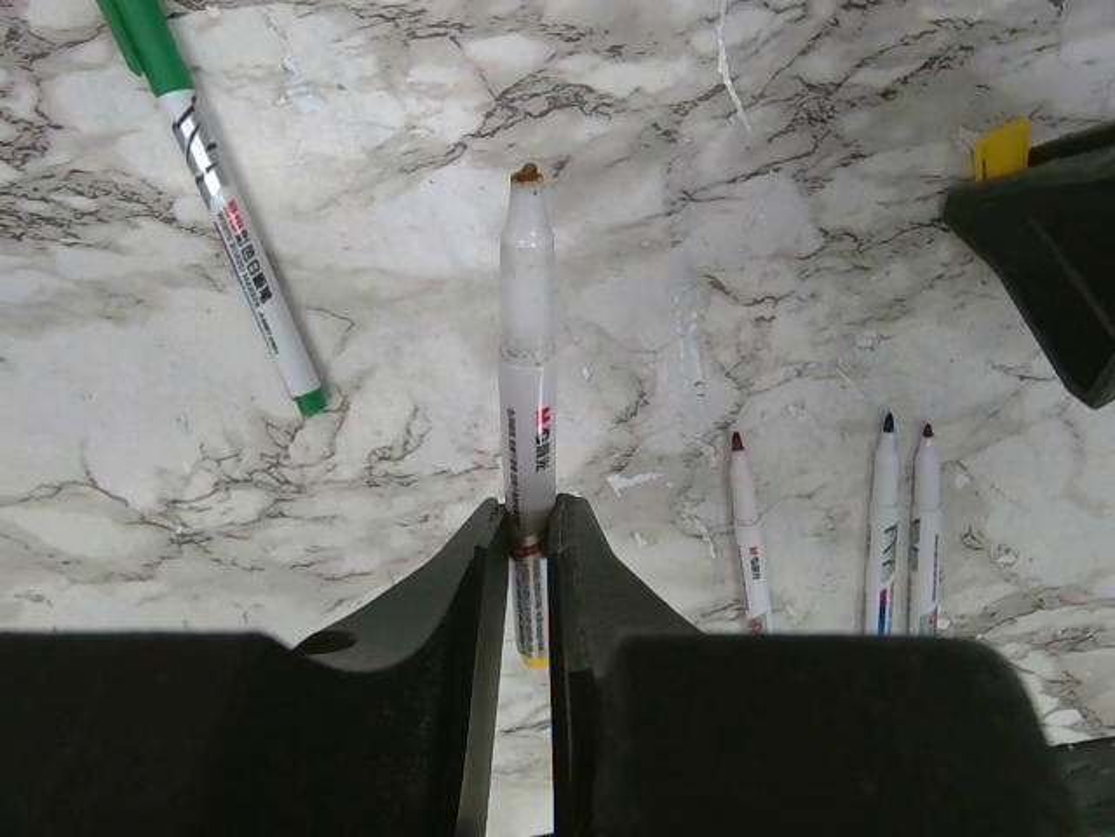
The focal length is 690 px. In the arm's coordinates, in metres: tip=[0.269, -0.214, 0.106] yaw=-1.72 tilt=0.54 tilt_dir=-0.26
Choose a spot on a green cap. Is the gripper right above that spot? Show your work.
Green cap: pixel (145, 34)
Going straight down, the gripper lands at: (530, 512)
Gap right in the picture ~ -0.099 m
Gap up in the picture ~ 0.106 m
Picture right, in the arm's axes = (cos(yaw), sin(yaw)) = (cos(-1.72), sin(-1.72)) = (-0.149, -0.989)
Picture up, in the arm's axes = (-sin(yaw), cos(yaw)) = (0.989, -0.149)
Move = gap right * picture right + gap up * picture up = -0.099 * (-0.149, -0.989) + 0.106 * (0.989, -0.149) = (0.120, 0.082) m
Target = tip + move = (0.269, -0.214) + (0.120, 0.082) = (0.389, -0.132) m
Length of the move = sqrt(0.120**2 + 0.082**2) = 0.145 m
Lined up (within 0.02 m)? 0.145 >= 0.02, so no
